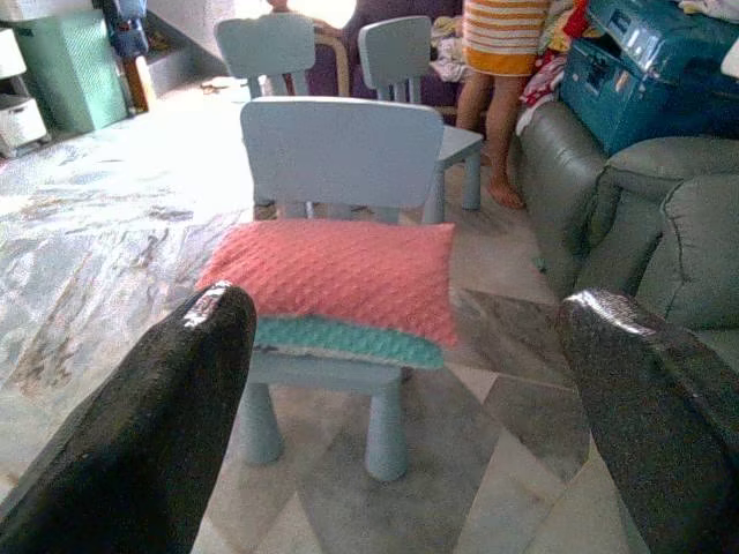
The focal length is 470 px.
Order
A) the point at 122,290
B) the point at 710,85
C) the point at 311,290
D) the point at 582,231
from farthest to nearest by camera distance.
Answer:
the point at 122,290 → the point at 582,231 → the point at 710,85 → the point at 311,290

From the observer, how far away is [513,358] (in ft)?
3.970

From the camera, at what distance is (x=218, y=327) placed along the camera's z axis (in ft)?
0.268

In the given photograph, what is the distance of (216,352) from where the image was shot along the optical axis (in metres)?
0.080

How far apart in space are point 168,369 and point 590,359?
7.5cm

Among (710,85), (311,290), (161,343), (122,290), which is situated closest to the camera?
(161,343)

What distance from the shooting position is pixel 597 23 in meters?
1.281

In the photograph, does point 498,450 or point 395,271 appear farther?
point 498,450

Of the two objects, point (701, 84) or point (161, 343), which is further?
point (701, 84)

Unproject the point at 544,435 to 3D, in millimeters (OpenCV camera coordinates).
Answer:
(377, 359, 1028)

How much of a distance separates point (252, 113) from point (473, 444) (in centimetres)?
80.3

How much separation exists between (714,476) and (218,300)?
81 mm

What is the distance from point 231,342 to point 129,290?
1.514 m

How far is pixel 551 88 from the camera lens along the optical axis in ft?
5.018

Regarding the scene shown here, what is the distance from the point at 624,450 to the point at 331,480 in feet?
3.118

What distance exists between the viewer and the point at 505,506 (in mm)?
906

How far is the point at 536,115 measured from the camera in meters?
1.530

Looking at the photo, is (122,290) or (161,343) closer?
(161,343)

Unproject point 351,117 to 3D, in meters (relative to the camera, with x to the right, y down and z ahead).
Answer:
(-0.035, -0.273, 0.833)

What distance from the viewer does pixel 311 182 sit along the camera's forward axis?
89.6 cm

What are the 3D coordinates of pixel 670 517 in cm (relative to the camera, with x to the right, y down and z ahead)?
(4.5, 3.7, 7.0)

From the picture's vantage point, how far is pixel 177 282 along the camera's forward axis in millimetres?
1456

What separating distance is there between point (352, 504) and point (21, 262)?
1.369 meters
